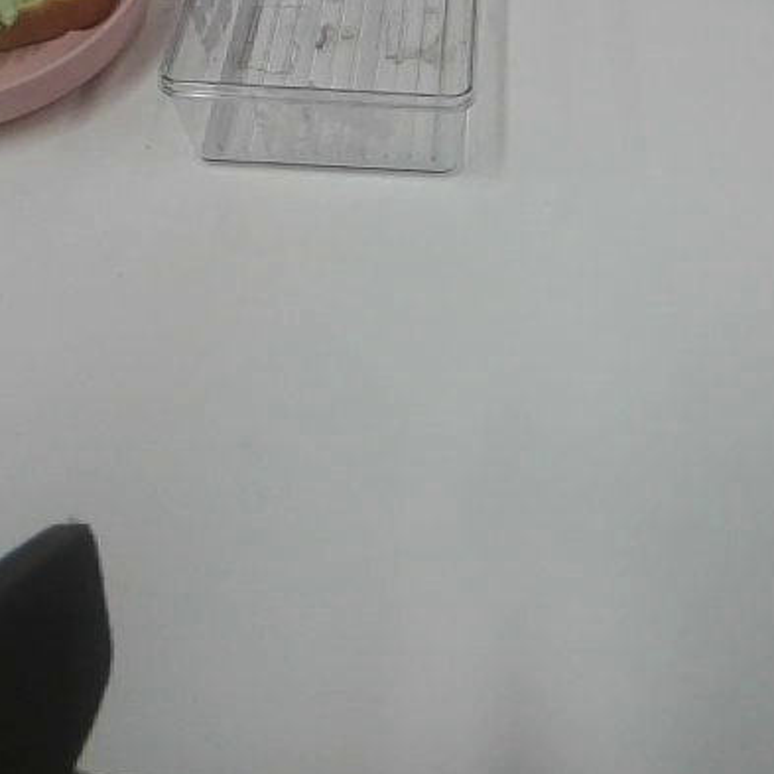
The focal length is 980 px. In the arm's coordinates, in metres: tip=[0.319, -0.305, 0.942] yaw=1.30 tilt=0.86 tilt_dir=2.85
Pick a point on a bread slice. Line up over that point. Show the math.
Bread slice: pixel (77, 0)
Where the gripper would land: (423, 750)
Error right in the picture ~ -0.172 m
Error up in the picture ~ 0.338 m
Picture right, in the arm's axes = (cos(yaw), sin(yaw)) = (cos(1.30), sin(1.30)) = (0.267, 0.964)
Picture up, in the arm's axes = (-sin(yaw), cos(yaw)) = (-0.964, 0.267)
Move = error right * picture right + error up * picture up = -0.172 * (0.267, 0.964) + 0.338 * (-0.964, 0.267) = (-0.372, -0.076) m
Goal = tip + move = (0.319, -0.305) + (-0.372, -0.076) = (-0.053, -0.381) m
Distance to move = sqrt((-0.372)**2 + (-0.076)**2) = 0.380 m
Lined up already (within 0.02 m)? 0.380 >= 0.02, so no
